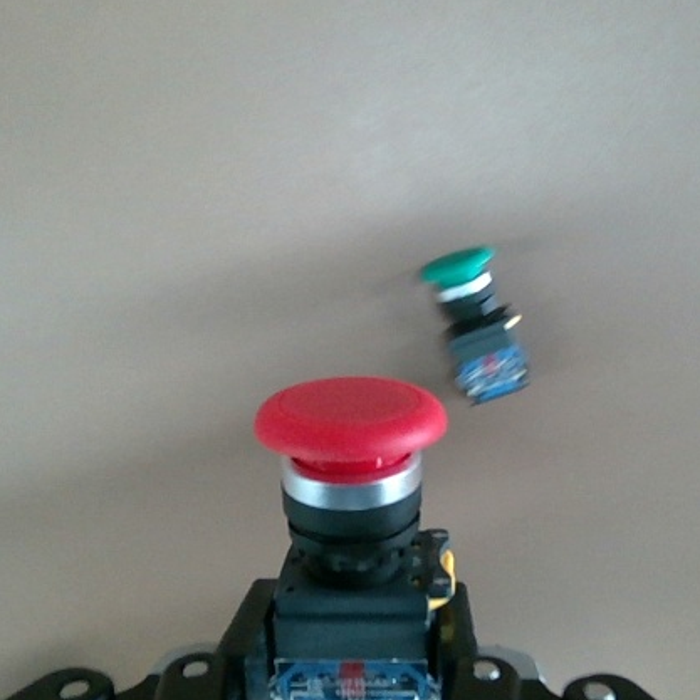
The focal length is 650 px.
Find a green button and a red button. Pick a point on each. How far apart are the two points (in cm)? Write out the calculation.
Green button: pixel (477, 324), depth ≈ 34.4 cm
Red button: pixel (350, 420), depth ≈ 12.8 cm
Difference in the image plane ≈ 6.2 cm
Depth difference = 34.4 − 12.8 = 21.6 cm
Total distance = √(difference in the image plane² + depth difference²) = √(6.2² + 21.6²) = 22.5 cm
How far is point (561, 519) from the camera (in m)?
0.41
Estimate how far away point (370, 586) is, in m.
0.13
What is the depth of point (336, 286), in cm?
36.7
